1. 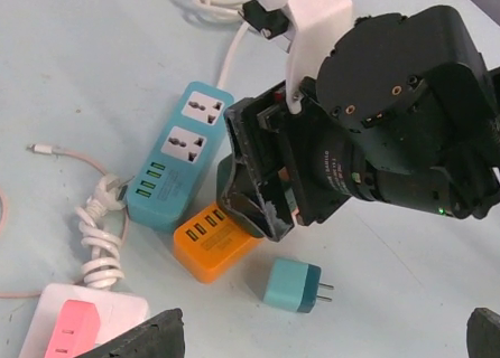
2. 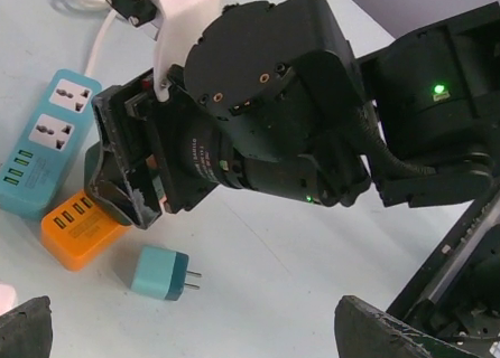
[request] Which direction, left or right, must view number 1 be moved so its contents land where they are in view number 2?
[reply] left
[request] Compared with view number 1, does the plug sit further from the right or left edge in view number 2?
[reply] right
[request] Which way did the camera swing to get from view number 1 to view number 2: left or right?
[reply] right
